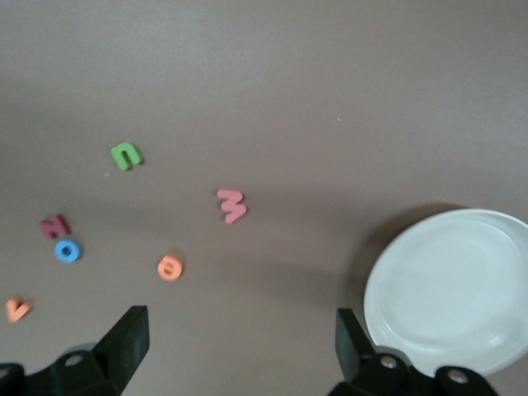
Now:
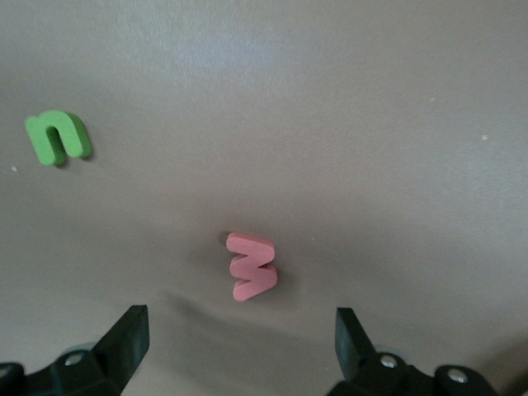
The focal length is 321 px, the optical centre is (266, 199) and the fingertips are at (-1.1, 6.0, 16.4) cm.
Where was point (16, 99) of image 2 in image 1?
[103, 139]
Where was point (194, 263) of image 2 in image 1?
[200, 208]
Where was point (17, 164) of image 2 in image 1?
[108, 172]
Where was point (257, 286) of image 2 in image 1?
[236, 214]
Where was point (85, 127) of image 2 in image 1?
[139, 148]
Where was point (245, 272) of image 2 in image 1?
[229, 208]
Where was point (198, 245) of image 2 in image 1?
[203, 197]
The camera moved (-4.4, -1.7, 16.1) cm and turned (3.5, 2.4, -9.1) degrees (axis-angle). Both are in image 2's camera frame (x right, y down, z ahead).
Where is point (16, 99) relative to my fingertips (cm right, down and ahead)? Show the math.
In image 1: (103, 139)
Lens distortion: small
Corrected for the turn = (103, 139) rotated by (-3.5, -2.4, 9.1) degrees = (98, 132)
Disparity in x = 98 − 16 = 82 px
Pixels from centre = 98 − 266 = -168 px
Depth = (focal length × move right − pixels from centre × move ahead) ÷ disparity = (321 × (-4.4) − (-168) × 16.1) ÷ 82 = (-1412.4 − (-2704.8)) ÷ 82 = 1292.4 ÷ 82 = 15.8 cm
Right of the camera ≈ -12.5 cm
Down from the camera ≈ -5.0 cm
Offset = (right, down, depth) − fingertips = (-12.5, -5.0, 15.8) − (-1.1, 6.0, 16.4) = (-11.4, -11.0, -0.6) cm
Between the fingers? no
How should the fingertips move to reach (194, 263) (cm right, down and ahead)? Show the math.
In image 1: (200, 208)
Lens distortion: small
Corrected for the turn = (200, 208) rotated by (-3.5, -2.4, 9.1) degrees = (184, 216)
Disparity in y = 216 − 263 = -47 px
Pixels from centre = 216 − 199 = 17 px
Depth = (focal length × move down − pixels from centre × move ahead) ÷ disparity = (321 × (-1.7) − 17 × 16.1) ÷ (-47) = (-545.7 − 273.7) ÷ (-47) = -819.4 ÷ (-47) = 17.4 cm
Right of the camera = (x − centre x) × depth ÷ focal length = (194 − 266) × 17.4 ÷ 321 = -3.9 cm
Down from the camera = (y − centre y) × depth ÷ focal length = (263 − 199) × 17.4 ÷ 321 = 3.5 cm
Offset = (right, down, depth) − fingertips = (-3.9, 3.5, 17.4) − (-1.1, 6.0, 16.4) = (-2.8, -2.5, 1.0) cm
Between the fingers? no
